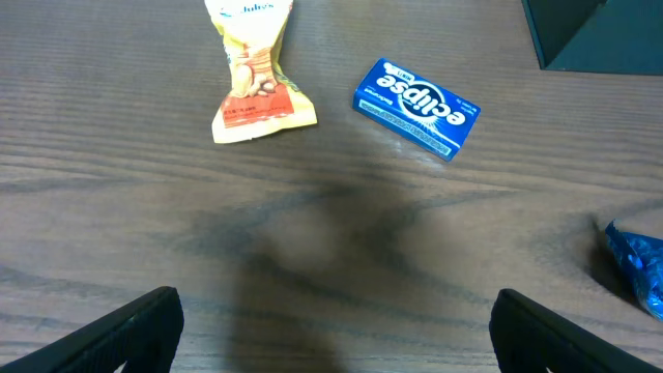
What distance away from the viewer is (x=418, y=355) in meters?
0.18

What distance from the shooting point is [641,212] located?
0.22 meters

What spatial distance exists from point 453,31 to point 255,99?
6.89 inches

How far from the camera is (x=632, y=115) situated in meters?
0.25

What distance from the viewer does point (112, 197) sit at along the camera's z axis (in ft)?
0.68

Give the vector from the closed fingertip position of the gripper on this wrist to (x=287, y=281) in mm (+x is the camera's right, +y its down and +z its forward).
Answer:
(-26, 20, 97)

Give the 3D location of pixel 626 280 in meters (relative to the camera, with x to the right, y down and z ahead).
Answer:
(0.176, 0.056, 0.200)

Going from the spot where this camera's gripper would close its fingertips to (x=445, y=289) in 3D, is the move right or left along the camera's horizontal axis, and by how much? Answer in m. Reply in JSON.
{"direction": "right", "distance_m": 0.066}

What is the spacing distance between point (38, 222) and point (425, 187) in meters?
0.24

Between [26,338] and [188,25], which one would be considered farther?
[188,25]

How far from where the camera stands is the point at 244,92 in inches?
8.32

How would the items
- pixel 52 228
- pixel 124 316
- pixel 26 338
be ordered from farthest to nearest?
1. pixel 52 228
2. pixel 26 338
3. pixel 124 316

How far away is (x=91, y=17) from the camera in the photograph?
0.862ft

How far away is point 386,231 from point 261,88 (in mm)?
118

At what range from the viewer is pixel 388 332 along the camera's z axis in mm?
184

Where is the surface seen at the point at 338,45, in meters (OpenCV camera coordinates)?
(0.003, -0.111, 0.262)

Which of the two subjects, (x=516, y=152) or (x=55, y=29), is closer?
(x=516, y=152)

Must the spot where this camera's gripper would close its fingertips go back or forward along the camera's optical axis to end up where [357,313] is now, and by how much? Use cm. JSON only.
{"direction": "forward", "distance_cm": 9.2}

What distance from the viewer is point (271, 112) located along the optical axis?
0.691 feet

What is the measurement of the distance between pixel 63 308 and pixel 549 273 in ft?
0.91

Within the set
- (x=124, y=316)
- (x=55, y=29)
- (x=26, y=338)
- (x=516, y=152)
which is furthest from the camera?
(x=55, y=29)

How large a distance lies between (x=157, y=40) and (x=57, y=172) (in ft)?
0.39

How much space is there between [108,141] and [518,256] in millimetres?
273

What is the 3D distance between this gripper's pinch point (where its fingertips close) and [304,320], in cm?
9.9

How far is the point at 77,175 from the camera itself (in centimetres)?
21.1

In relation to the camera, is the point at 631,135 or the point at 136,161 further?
the point at 631,135

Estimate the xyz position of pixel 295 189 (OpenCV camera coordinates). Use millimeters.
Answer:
(-24, 1, 214)
